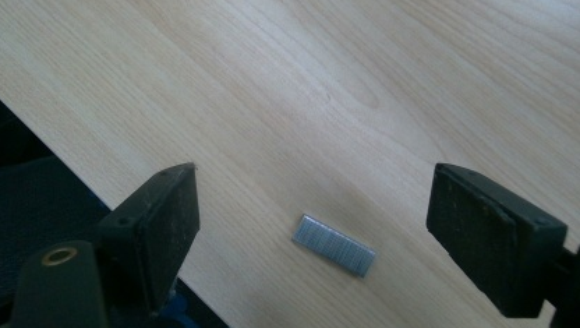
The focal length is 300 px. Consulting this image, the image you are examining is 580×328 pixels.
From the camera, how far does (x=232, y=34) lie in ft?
0.510

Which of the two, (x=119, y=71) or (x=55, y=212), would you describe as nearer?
(x=119, y=71)

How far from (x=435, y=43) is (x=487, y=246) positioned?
0.116m

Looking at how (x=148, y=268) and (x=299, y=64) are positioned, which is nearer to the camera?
(x=148, y=268)

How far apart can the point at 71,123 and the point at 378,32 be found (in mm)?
162

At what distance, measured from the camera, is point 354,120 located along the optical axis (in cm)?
14.9

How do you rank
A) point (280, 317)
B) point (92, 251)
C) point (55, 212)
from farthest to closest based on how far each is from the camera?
1. point (55, 212)
2. point (280, 317)
3. point (92, 251)

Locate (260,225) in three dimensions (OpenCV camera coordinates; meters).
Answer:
(-0.014, 0.029, 0.144)

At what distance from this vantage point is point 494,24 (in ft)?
0.502

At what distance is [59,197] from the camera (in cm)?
18.7

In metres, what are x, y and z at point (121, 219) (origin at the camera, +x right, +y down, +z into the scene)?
(-0.037, 0.012, 0.066)

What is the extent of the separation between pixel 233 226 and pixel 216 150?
0.125 feet

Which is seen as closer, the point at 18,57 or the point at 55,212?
the point at 18,57

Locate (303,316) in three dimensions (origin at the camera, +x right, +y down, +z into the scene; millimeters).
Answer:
(6, 70, 139)

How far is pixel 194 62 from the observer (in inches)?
6.07

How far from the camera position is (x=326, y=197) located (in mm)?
145

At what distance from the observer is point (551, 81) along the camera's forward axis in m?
0.149

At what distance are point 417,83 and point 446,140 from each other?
32mm

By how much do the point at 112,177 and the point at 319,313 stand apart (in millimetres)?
119

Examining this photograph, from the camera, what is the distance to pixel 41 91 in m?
0.154

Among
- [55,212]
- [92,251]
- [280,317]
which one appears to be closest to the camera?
[92,251]

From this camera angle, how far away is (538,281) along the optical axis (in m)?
0.066

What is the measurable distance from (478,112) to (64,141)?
207mm
